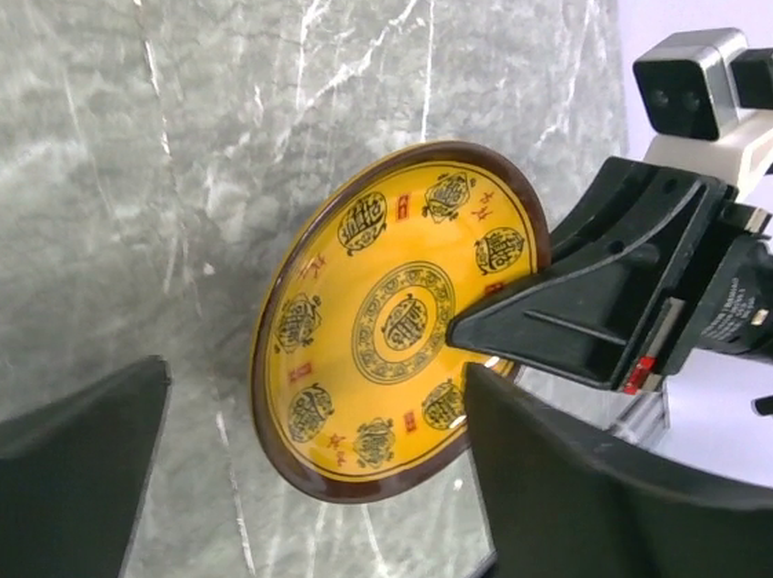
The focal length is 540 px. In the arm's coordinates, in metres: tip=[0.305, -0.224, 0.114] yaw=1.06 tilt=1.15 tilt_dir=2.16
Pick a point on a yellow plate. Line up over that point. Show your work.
Yellow plate: at (357, 376)
Spot straight below the gripper: (246, 367)
Gap right in the image ≈ 0.064 m
Gap up in the image ≈ -0.005 m
Image right, in the arm's axes = (cos(yaw), sin(yaw)) = (cos(1.06), sin(1.06)) = (0.489, 0.872)
Image up, in the arm's axes = (-sin(yaw), cos(yaw)) = (-0.872, 0.489)
Move = gap right · image right + gap up · image up = 0.064 · (0.489, 0.872) + (-0.005) · (-0.872, 0.489) = (0.036, 0.053) m
Goal = tip + move = (0.305, -0.224) + (0.036, 0.053) = (0.341, -0.171) m
Distance to move = √(0.036² + 0.053²) = 0.064 m
Lined up to begin with (within 0.02 m)? 0.064 ≥ 0.02, so no
